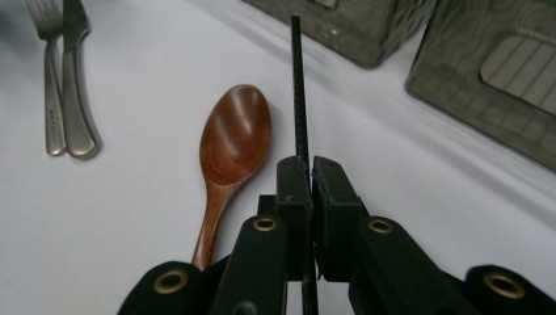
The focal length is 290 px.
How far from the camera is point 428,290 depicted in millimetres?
49

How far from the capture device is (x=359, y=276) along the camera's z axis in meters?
0.067

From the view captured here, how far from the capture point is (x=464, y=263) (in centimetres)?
13.2

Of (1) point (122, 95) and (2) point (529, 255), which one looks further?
(1) point (122, 95)

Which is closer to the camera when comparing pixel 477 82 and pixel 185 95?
pixel 477 82

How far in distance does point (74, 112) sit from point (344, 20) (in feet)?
0.636

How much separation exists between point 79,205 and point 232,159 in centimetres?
9.5

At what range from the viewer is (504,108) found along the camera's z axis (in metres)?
0.147

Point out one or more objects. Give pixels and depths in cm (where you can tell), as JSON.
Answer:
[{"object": "glossy reddish wooden spoon", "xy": [232, 147], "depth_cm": 16.1}, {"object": "thin black ridged chopstick", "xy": [299, 99]}]

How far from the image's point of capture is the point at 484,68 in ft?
0.463

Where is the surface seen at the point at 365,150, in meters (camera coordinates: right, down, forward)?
(0.051, -0.004, 0.167)

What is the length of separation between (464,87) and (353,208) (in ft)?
0.427

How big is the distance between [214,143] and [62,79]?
5.80 inches

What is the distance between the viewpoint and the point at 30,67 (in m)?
0.233

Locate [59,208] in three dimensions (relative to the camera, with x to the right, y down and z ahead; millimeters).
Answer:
(-128, 30, 166)

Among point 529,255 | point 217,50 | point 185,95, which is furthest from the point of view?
point 217,50

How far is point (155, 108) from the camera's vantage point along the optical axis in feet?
0.652

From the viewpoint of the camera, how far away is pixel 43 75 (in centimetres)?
22.7
